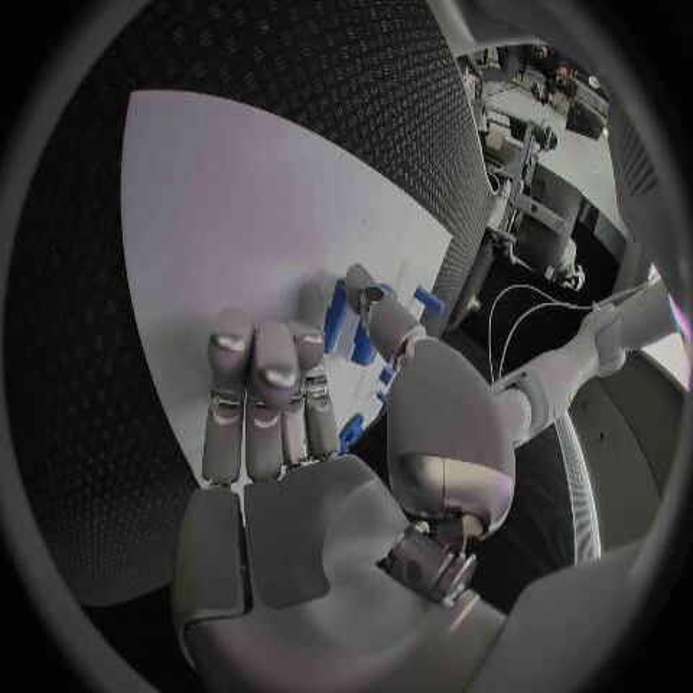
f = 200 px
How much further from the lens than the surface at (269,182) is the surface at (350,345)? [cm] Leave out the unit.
12.6
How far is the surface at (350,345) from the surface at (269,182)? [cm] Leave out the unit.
14.7
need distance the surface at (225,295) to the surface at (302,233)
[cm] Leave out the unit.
5.0
